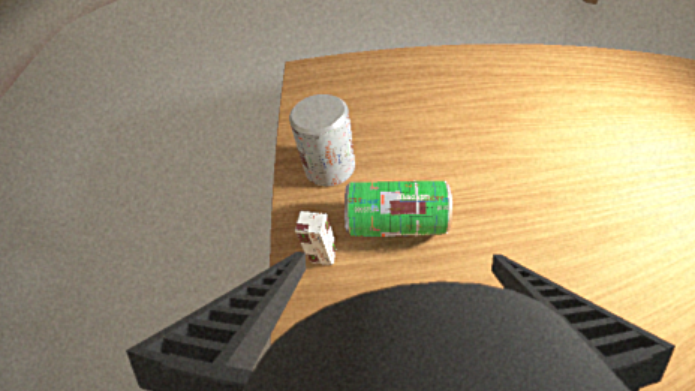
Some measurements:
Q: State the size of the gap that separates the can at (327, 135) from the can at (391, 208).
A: 3 centimeters
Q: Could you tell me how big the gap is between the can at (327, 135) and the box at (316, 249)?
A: 9 centimeters
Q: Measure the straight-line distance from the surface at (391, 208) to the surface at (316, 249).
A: 9 centimeters
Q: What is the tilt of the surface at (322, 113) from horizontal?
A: 0°
